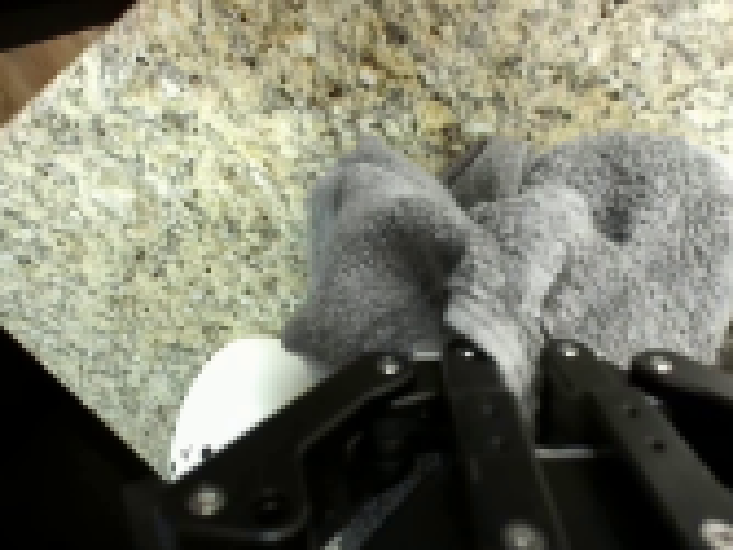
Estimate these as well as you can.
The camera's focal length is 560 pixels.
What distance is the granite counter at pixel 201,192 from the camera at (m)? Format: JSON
{"answer_m": 0.437}

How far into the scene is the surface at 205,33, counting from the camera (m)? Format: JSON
{"answer_m": 0.375}

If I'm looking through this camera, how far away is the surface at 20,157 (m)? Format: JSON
{"answer_m": 0.455}

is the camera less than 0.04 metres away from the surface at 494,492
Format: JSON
{"answer": false}

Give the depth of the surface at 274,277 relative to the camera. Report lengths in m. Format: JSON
{"answer_m": 0.465}

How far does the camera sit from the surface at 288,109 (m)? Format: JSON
{"answer_m": 0.389}

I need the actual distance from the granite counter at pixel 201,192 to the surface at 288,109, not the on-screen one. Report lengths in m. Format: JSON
{"answer_m": 0.100}

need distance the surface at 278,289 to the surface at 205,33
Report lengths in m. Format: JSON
{"answer_m": 0.199}

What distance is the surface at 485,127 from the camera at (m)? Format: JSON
{"answer_m": 0.368}

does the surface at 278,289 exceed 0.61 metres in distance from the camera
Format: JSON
{"answer": false}

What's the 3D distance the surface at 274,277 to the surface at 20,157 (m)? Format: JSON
{"answer_m": 0.220}

